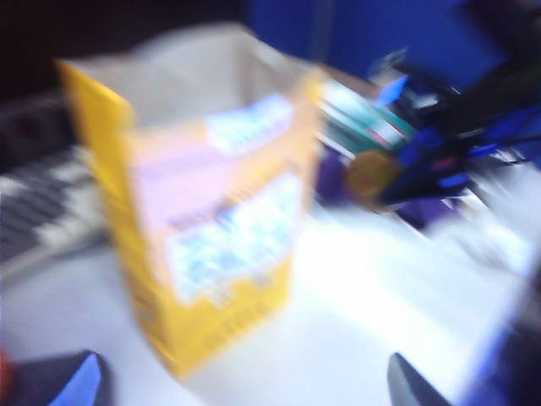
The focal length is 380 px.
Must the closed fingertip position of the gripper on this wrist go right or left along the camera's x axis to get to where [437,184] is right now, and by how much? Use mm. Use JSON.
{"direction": "right", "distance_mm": 153}

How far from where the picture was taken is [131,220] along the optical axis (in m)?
0.245

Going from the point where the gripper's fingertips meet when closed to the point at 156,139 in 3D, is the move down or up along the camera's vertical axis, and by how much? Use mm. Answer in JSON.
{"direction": "up", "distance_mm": 71}

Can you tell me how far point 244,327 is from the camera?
0.398 metres

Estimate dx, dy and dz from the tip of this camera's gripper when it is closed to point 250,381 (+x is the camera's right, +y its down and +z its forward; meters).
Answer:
(-0.017, 0.137, 0.284)

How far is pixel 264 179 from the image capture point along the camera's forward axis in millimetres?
268

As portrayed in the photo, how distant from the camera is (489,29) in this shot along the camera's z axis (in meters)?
0.322

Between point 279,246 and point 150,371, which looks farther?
point 150,371

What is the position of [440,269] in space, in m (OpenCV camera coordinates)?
(0.217, 0.087, 0.512)

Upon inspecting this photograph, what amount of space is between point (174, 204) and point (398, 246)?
0.388 m

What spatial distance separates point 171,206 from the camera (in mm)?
230

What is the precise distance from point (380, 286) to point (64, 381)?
0.443 metres

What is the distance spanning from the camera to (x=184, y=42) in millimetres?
286

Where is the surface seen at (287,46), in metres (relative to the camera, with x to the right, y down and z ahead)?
(0.023, -0.355, 0.866)

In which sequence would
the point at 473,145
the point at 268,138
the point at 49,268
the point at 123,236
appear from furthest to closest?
the point at 49,268 → the point at 473,145 → the point at 123,236 → the point at 268,138

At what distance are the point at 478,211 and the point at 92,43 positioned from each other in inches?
22.26

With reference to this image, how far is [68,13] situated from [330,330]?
423 millimetres

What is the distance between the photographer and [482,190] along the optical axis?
631 mm

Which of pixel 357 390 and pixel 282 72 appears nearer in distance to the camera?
pixel 282 72

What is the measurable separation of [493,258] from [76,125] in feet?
1.986

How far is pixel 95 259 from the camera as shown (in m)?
0.475

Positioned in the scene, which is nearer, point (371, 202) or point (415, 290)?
point (371, 202)

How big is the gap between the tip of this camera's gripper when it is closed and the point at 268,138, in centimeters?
16.7

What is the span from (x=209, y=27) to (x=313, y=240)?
0.317 meters

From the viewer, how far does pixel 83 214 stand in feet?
1.560

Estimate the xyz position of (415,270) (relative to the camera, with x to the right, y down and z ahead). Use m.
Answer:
(0.182, 0.087, 0.508)

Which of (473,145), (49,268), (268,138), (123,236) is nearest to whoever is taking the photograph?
(268,138)
